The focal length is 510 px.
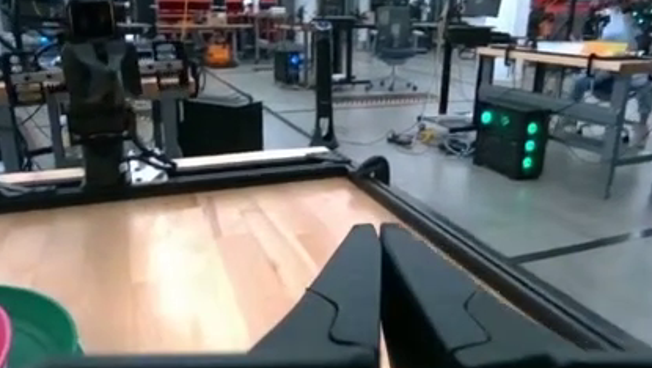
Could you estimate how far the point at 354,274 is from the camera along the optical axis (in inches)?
3.16

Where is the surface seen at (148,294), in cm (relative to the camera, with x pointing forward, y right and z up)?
(49.3, -17.1, -10.6)

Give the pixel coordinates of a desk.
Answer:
(591, 57)

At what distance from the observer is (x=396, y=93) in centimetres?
510.2

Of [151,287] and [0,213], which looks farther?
[0,213]

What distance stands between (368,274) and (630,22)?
412.4cm

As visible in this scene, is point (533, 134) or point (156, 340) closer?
point (156, 340)

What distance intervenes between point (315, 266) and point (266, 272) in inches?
2.07

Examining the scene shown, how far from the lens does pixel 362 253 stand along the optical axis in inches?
3.50

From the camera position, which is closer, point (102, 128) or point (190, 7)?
point (102, 128)

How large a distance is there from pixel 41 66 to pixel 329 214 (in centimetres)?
38.6

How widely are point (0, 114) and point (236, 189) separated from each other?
5.172ft

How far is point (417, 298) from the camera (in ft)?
0.24

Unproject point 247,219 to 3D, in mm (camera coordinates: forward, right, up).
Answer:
(669, -103, -46)

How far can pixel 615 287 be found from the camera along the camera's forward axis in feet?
7.55

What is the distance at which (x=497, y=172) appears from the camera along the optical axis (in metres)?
3.78

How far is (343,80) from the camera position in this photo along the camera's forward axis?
5.05m

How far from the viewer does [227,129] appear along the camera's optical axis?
263.9 cm
